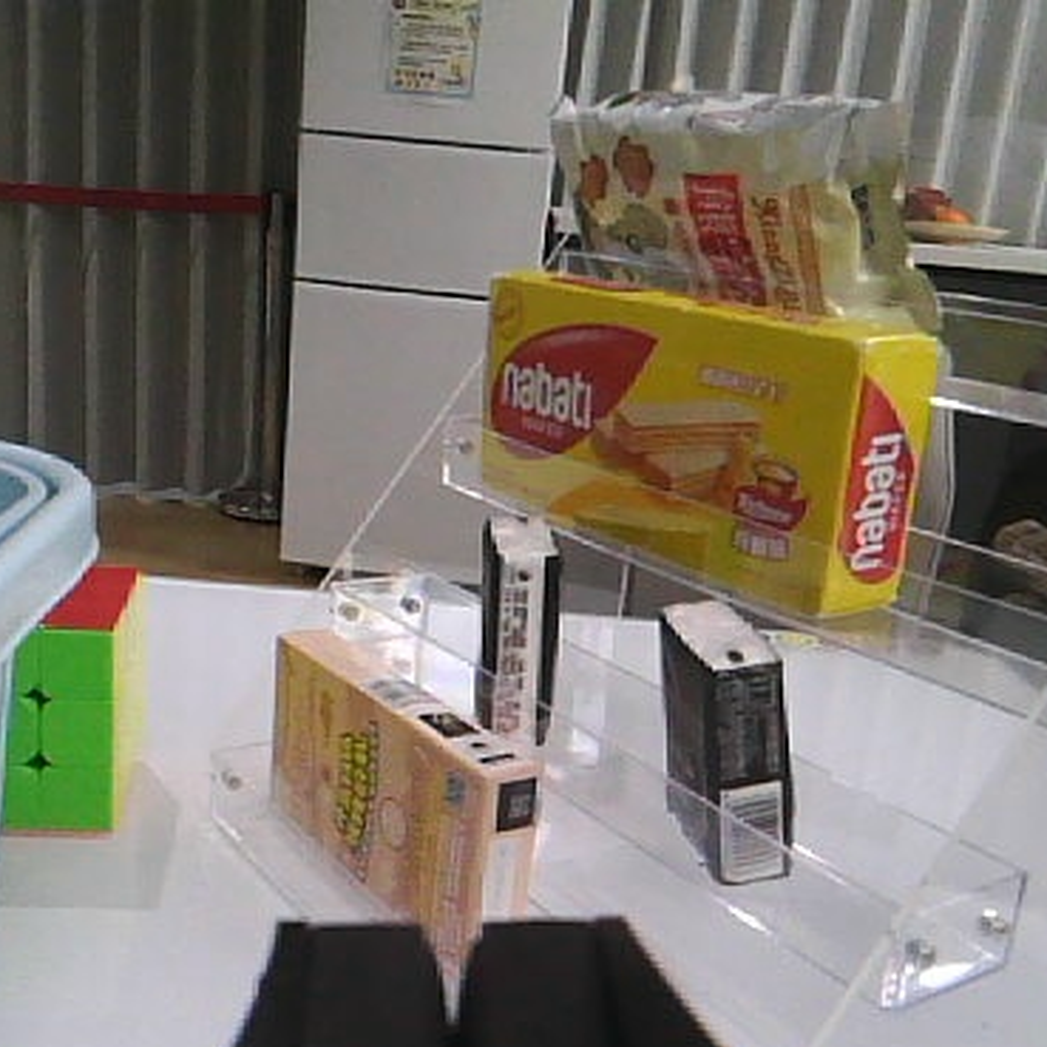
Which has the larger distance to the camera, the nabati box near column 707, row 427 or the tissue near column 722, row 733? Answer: Probably the nabati box.
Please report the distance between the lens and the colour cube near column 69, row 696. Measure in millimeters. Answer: 554 mm or so.
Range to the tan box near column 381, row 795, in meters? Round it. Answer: Looks like 0.51 m.
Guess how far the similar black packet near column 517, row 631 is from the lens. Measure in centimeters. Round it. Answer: Roughly 50 cm from the viewpoint.
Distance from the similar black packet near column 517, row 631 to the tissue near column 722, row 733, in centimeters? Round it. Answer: ~11 cm
